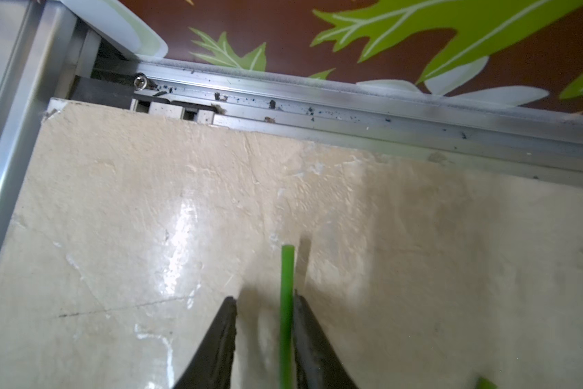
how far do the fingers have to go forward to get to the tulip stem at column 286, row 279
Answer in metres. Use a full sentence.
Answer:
The axial distance from the jaws to the tulip stem at column 286, row 279 is 0.005 m.
